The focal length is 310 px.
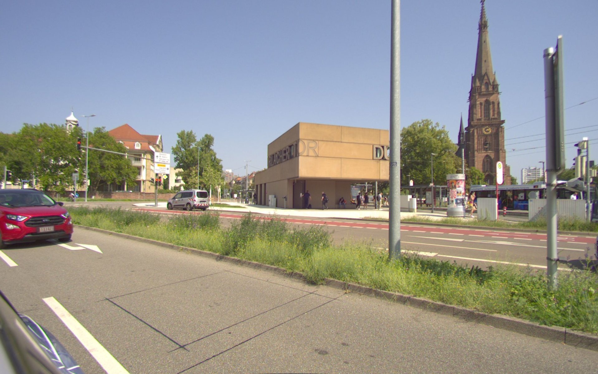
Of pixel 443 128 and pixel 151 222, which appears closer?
pixel 151 222

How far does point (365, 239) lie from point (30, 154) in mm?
81941

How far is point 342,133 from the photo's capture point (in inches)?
1115

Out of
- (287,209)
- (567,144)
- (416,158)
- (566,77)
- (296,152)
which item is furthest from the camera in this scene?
(416,158)

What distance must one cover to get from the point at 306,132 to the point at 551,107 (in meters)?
23.4

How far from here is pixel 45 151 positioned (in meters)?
75.2

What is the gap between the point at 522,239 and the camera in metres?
10.3

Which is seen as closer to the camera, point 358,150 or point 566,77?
point 566,77

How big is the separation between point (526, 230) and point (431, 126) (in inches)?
2902

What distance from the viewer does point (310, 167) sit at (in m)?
27.2

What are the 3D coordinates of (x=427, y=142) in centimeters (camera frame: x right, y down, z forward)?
(3127, -988, 7305)

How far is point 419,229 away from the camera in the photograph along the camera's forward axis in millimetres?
13516

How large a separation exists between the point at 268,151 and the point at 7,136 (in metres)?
78.6

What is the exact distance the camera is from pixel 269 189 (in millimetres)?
37626

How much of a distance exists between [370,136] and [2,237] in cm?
2634

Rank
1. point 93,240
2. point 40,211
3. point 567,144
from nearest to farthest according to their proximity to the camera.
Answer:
point 567,144
point 40,211
point 93,240

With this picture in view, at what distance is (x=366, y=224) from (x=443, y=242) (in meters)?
6.21

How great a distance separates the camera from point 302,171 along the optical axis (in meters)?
27.0

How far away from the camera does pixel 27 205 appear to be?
34.0 feet

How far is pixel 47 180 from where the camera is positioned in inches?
3046

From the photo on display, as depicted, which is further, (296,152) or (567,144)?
(296,152)

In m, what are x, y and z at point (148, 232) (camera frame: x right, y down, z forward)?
(-4.40, 1.36, 9.37)

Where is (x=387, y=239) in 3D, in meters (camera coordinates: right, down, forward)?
(3.20, 1.79, 10.62)
